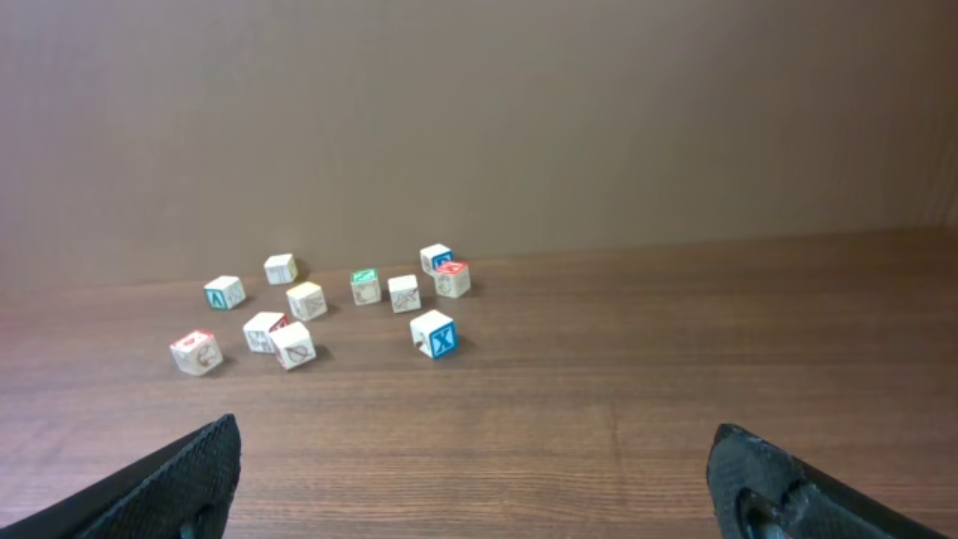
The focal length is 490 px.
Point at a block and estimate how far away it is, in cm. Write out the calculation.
Position in the image: (434, 327)
Endpoints: (425, 315), (444, 354)
Apparent size = √((444 − 425)² + (354 − 315)²) = 43 px
Physical size ≈ 4.1 cm
Depth = focal length × physical size ÷ apparent size = 490 × 4.1 ÷ 43 = 46.7 cm
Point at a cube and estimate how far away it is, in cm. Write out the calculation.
Position in the image: (264, 322)
Endpoints: (265, 312), (265, 352)
Apparent size = 352 − 312 = 40 px
Physical size ≈ 4.1 cm
Depth = focal length × physical size ÷ apparent size = 490 × 4.1 ÷ 40 = 50.2 cm
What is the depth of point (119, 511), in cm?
6.4
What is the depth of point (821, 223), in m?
0.601
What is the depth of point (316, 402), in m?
0.412
